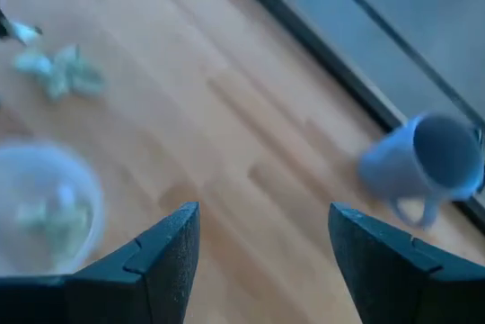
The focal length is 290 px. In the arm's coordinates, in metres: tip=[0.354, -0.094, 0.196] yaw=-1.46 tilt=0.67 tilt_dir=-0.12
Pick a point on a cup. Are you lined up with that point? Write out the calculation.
Cup: pixel (57, 220)
Going straight down, the gripper lands at: (215, 236)
Error right in the picture ≈ -0.152 m
Error up in the picture ≈ 0.012 m
Picture right, in the arm's axes = (cos(yaw), sin(yaw)) = (cos(-1.46), sin(-1.46)) = (0.111, -0.994)
Picture up, in the arm's axes = (-sin(yaw), cos(yaw)) = (0.994, 0.111)
Move = error right × picture right + error up × picture up = -0.152 × (0.111, -0.994) + 0.012 × (0.994, 0.111) = (-0.005, 0.152) m
Target = tip + move = (0.354, -0.094) + (-0.005, 0.152) = (0.349, 0.058) m
Distance to move = √((-0.005)² + 0.152²) = 0.152 m
Lined up (within 0.02 m)? 0.152 ≥ 0.02, so no
